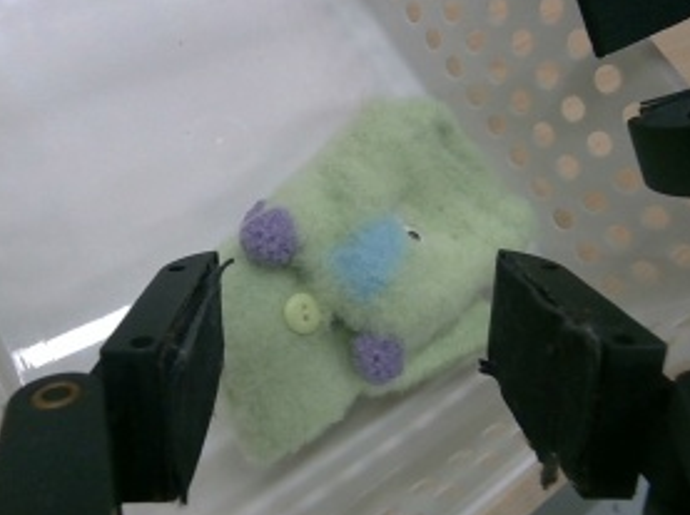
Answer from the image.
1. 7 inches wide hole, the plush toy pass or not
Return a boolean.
true
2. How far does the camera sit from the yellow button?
The camera is 6.0 inches from the yellow button.
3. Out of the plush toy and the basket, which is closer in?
That would be the plush toy.
